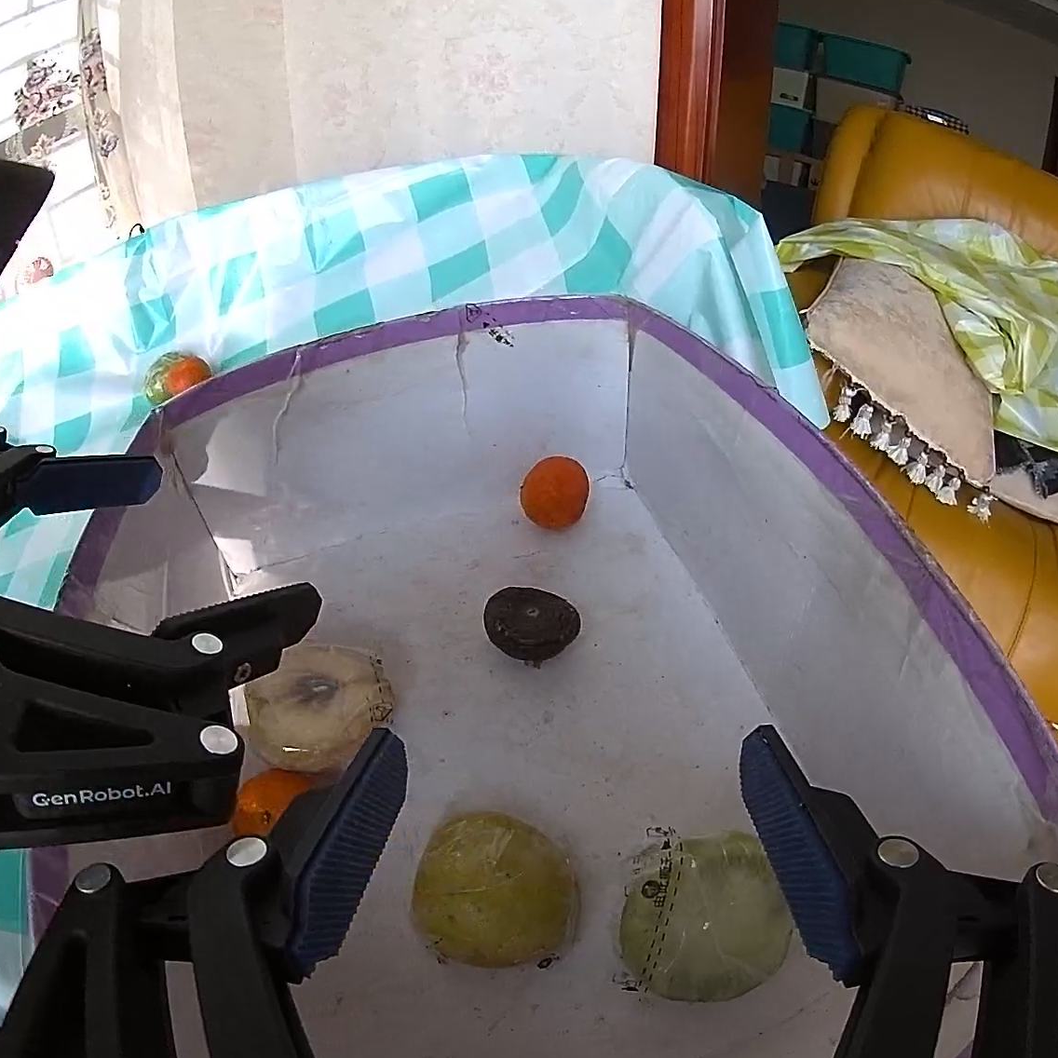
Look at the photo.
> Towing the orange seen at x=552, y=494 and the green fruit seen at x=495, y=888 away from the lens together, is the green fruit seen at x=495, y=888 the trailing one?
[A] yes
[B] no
A
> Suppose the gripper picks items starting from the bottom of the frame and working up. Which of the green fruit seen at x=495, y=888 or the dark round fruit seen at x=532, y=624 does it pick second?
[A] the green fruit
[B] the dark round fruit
B
